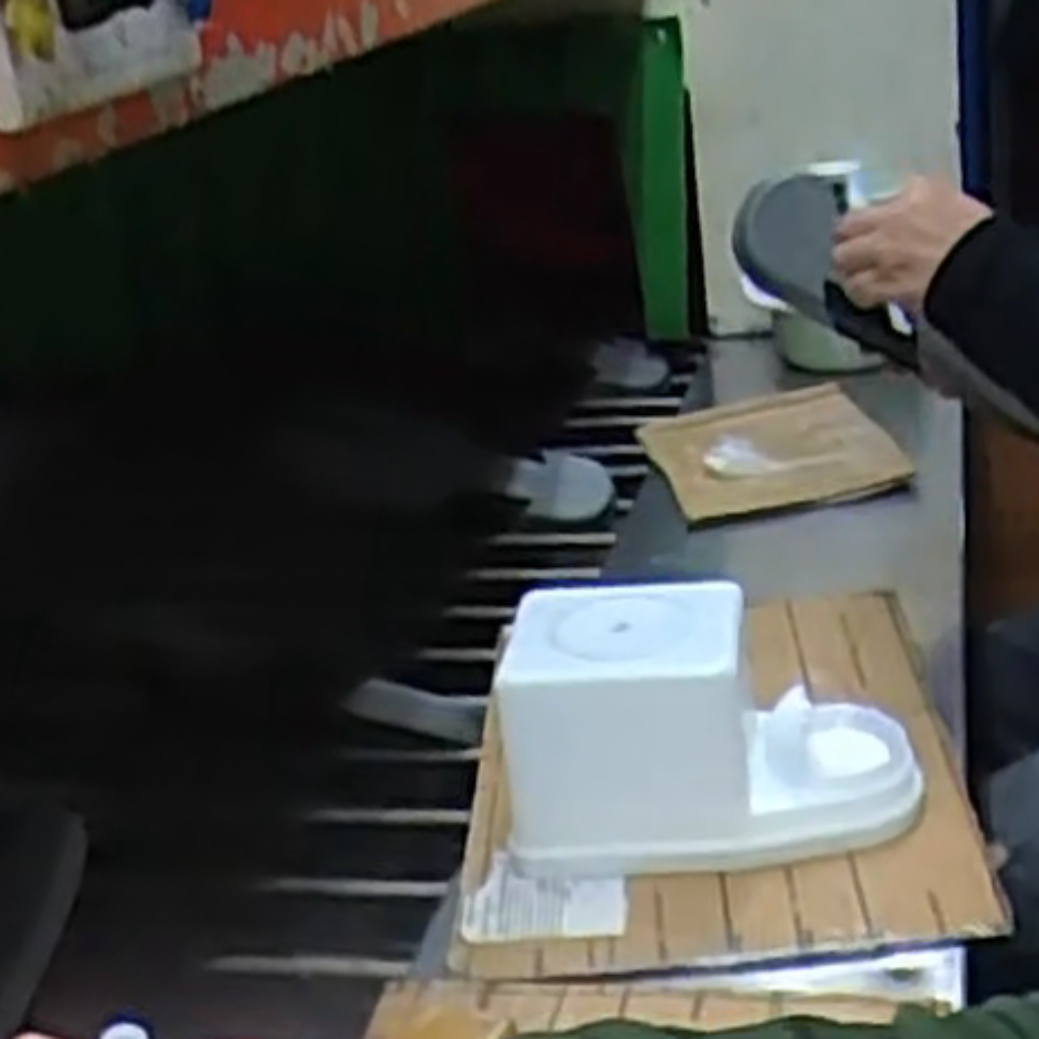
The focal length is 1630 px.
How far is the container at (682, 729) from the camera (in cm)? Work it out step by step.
Edges: (497, 732), (908, 735)
Physical size: about 19.6 cm
Apparent size = sqrt((908 - 497)^2 + (735 - 732)^2) = 411 px
Depth = focal length * physical size / apparent size = 1630 * 19.6 / 411 = 77.7 cm
